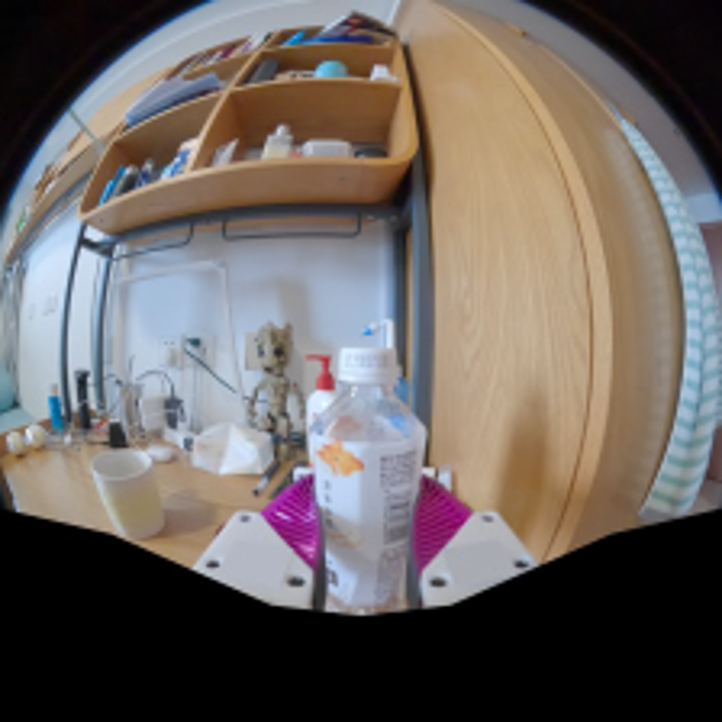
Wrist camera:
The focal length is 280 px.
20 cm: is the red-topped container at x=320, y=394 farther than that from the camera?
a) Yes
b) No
a
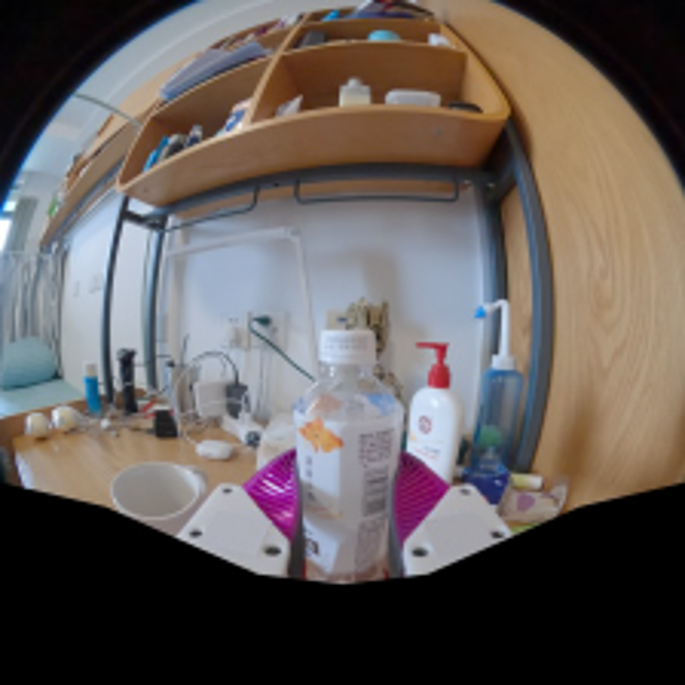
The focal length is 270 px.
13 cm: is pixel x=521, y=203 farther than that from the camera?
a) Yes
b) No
a
